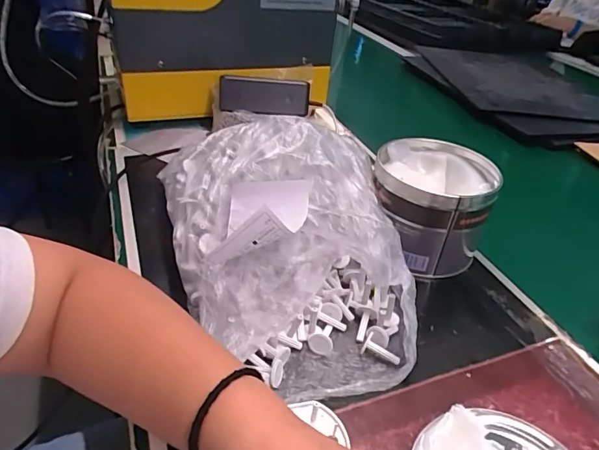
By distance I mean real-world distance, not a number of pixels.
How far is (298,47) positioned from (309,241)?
0.418 m

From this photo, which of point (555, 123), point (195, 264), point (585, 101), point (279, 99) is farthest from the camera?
point (585, 101)

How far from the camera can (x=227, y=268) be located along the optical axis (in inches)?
16.13

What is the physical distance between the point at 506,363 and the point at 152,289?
30.0 centimetres

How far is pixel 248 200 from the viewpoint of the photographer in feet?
1.388

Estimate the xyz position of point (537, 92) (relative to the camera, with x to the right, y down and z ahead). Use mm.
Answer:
(515, -286, 975)

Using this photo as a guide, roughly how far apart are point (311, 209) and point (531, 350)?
23.5cm

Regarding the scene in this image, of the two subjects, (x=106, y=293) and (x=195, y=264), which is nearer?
(x=106, y=293)

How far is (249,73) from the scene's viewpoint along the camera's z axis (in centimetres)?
68.6

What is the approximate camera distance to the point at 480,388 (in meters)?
0.366

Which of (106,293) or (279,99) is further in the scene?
(279,99)

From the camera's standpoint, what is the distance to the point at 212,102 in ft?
2.298

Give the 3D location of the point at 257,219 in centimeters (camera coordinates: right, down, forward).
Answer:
(-3.4, -0.4, 36.4)

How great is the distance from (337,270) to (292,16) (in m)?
0.437

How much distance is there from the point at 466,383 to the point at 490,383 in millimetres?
22

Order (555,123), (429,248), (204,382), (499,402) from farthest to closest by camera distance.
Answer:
(555,123)
(429,248)
(499,402)
(204,382)

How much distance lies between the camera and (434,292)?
1.537ft

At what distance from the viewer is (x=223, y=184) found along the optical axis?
0.428 meters

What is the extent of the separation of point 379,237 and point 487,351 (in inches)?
5.63

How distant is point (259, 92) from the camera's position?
0.657 metres

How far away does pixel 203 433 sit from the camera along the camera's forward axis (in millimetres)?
219

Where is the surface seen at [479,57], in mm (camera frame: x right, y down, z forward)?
(495, -459, 1237)
